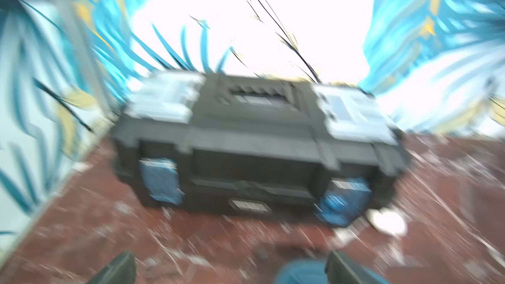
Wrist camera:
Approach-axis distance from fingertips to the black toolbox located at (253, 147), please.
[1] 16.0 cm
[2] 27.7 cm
1
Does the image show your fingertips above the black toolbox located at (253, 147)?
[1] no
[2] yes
1
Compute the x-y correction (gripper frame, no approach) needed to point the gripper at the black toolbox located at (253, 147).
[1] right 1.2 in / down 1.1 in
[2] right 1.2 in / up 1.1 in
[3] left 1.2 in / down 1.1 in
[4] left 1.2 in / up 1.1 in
1
